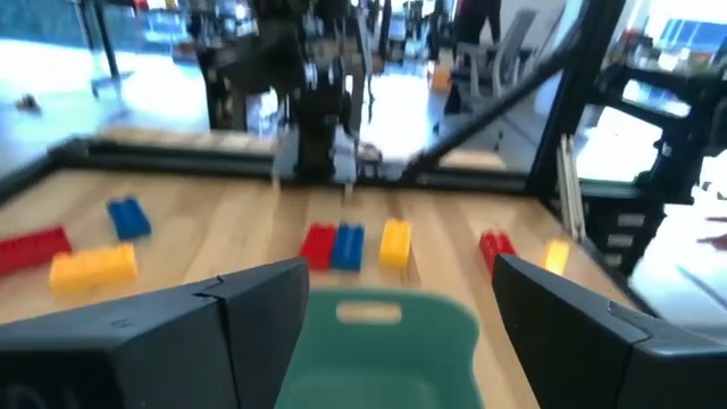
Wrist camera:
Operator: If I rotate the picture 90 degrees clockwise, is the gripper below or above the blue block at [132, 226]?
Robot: Below.
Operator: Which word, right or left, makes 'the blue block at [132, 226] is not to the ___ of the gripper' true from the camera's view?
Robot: Right.
